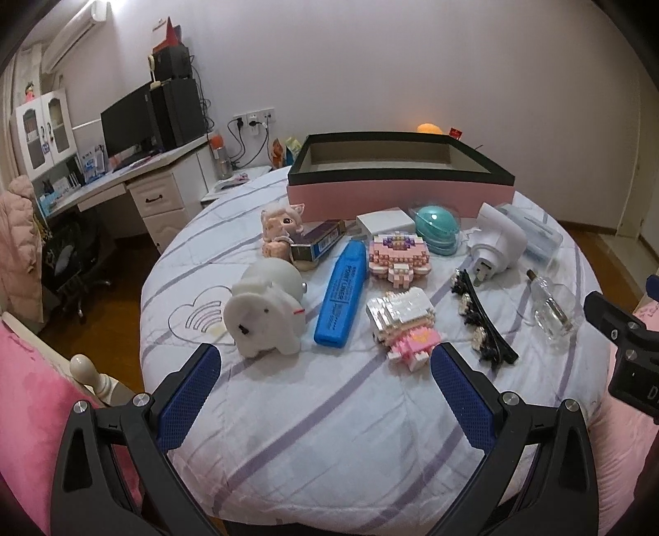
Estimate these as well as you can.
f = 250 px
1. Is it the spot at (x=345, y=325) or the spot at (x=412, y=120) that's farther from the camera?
The spot at (x=412, y=120).
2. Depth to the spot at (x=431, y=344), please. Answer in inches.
5.3 in.
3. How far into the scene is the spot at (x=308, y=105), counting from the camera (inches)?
45.9 in.
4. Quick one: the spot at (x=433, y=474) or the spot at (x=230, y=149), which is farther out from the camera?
The spot at (x=230, y=149).
